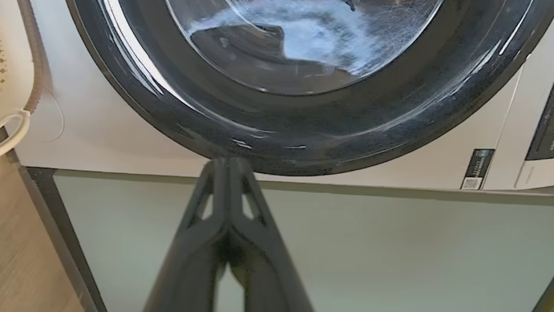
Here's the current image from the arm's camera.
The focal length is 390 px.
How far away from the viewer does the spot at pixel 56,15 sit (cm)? roughly 43.8 cm
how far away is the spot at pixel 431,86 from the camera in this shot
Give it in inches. roughly 17.5 in
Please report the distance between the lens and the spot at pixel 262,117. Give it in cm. roughly 48.8 cm
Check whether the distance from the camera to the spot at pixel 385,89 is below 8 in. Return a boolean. false
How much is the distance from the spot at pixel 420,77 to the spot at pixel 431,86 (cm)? roughly 1.5 cm
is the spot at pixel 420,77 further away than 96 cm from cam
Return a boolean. false
